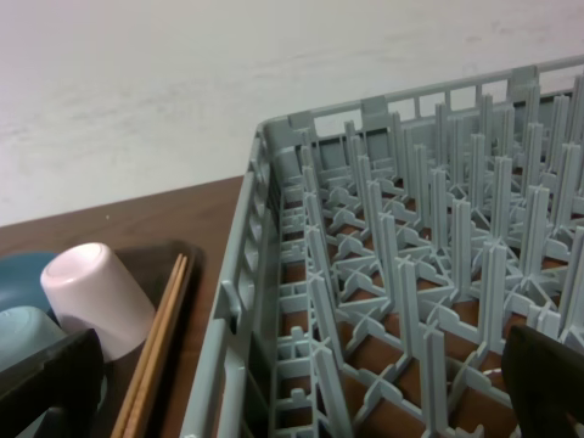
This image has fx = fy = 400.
In this image, the depth of the point at (213,237) is roughly 19 inches.
The point at (263,291) sits 12 inches from the camera.
The point at (124,61) is at a depth of 21 inches.
From the viewpoint of this photo, the point at (121,291) is 13 inches away.
The depth of the point at (455,258) is 12 inches.
Relative to the camera, the point at (287,287) sits at a depth of 14 inches.
Measured point to point, the point at (213,237) and the point at (551,174) are 14 inches apart.
The point at (551,174) sits 15 inches from the camera.
